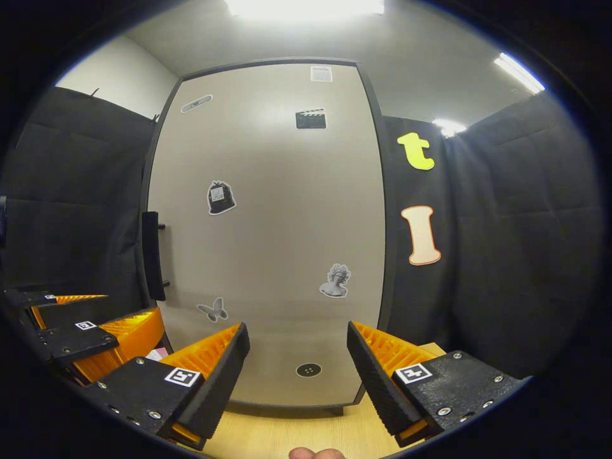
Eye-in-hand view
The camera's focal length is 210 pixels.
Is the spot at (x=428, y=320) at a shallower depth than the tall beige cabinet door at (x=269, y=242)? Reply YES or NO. NO
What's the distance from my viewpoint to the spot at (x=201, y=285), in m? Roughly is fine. 0.25 m
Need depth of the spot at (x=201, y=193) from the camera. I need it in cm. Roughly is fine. 25 cm
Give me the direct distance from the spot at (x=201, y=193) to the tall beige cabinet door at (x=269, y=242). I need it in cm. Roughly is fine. 12 cm
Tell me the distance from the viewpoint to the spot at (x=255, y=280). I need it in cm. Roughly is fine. 25 cm
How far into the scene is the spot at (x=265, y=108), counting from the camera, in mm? 257 mm
